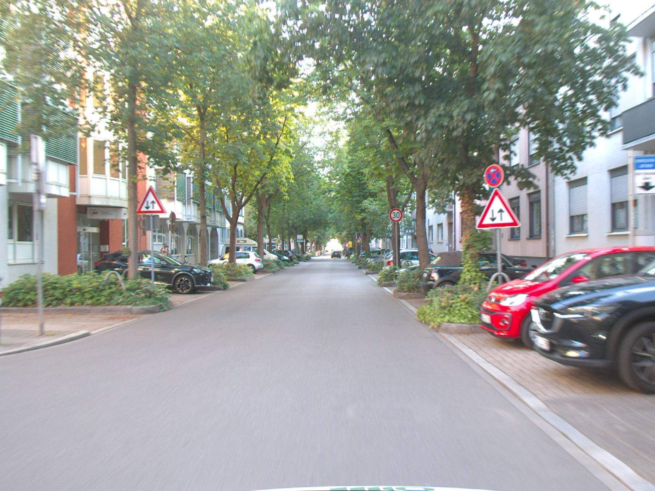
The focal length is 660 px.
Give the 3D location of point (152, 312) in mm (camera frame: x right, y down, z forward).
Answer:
(-4432, 1635, 16961)

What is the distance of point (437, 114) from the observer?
12645 millimetres

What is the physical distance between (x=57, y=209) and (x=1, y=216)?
447 cm

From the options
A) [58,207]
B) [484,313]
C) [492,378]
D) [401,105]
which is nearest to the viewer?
[492,378]

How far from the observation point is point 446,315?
1250 centimetres

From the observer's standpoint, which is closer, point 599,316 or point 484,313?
point 599,316

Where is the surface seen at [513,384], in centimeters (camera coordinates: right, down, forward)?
(213, 151, 752)

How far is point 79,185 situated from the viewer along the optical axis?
97.0 feet

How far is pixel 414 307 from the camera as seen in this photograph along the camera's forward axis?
17.7m

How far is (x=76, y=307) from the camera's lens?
16.9 meters

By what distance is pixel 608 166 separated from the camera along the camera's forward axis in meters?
20.5

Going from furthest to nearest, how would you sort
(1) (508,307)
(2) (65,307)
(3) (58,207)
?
(3) (58,207), (2) (65,307), (1) (508,307)

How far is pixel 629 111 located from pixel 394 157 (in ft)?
30.3

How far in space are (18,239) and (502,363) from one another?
65.6 feet

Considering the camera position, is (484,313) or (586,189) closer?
(484,313)

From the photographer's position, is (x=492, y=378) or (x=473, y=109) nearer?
(x=492, y=378)

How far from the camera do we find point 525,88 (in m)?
11.5

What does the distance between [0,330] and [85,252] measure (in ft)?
73.2

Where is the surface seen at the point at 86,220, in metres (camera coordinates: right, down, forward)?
(-12.21, -1.19, 33.89)

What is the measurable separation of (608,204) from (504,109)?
30.6ft

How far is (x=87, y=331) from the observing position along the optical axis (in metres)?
12.5

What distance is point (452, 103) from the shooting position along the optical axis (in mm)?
13294

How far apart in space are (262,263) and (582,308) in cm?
4016
